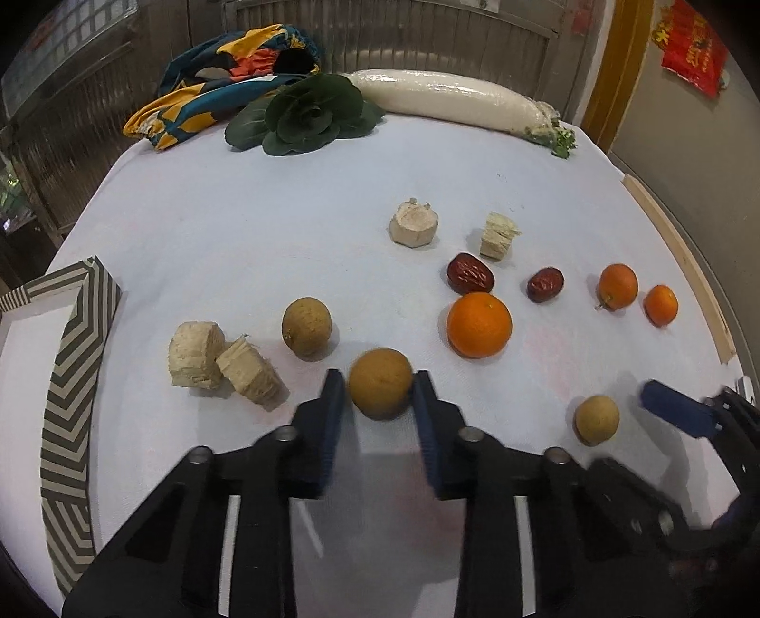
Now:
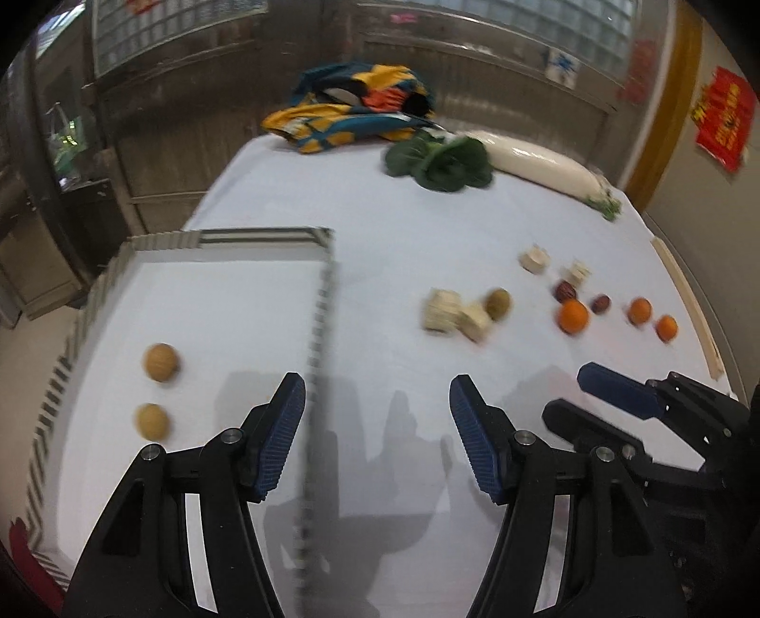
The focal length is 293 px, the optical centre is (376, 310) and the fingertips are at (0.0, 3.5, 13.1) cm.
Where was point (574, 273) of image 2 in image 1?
[489, 237]
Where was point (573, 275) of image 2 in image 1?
[486, 241]
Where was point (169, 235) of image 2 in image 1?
[15, 293]
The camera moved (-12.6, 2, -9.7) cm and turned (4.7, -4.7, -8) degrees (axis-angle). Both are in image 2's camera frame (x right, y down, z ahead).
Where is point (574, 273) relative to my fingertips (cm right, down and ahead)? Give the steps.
Same point in image 1: (489, 237)
Lens distortion: too large to triangulate
Estimated depth ≈ 25.7 cm
Right of the camera ≈ 21.0 cm
Down from the camera ≈ -3.9 cm
From the fingertips = (right, down, depth) - fingertips = (21.0, -3.9, 25.7) - (0.0, 3.5, 13.1) = (21.0, -7.4, 12.6) cm
Between the fingers? no
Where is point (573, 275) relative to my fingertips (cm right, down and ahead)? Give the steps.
Same point in image 1: (486, 241)
Lens distortion: too large to triangulate
Estimated depth ≈ 25.9 cm
Right of the camera ≈ 20.9 cm
Down from the camera ≈ -3.7 cm
From the fingertips = (right, down, depth) - fingertips = (20.9, -3.7, 25.9) - (0.0, 3.5, 13.1) = (20.9, -7.2, 12.8) cm
Between the fingers? no
